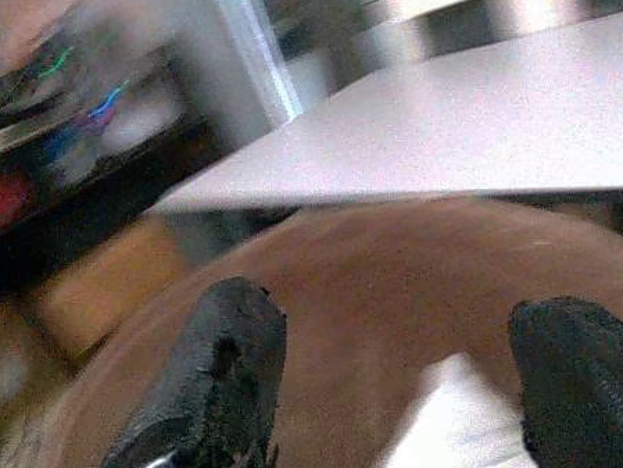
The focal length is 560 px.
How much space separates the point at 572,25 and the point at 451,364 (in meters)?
0.93

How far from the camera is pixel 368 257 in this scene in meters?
0.55

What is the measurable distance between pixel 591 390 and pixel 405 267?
1.461 ft

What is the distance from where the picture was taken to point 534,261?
1.392 feet

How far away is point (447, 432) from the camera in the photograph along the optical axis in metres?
0.31

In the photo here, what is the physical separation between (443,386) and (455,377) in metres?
0.01

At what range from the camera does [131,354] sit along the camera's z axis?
69.1 centimetres

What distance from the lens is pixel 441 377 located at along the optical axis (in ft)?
1.19

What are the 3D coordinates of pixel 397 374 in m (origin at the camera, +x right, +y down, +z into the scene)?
(0.078, 0.127, 0.495)

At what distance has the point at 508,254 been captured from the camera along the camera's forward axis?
44.5cm

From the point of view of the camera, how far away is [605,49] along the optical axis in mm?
826

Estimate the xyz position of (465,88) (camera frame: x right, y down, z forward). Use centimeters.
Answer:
(25.7, -24.1, 92.7)

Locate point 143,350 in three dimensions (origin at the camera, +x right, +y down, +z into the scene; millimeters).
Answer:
(-202, 142, 688)

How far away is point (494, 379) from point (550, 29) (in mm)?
913

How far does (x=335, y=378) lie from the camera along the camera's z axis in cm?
55.3

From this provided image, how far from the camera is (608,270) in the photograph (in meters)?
0.39
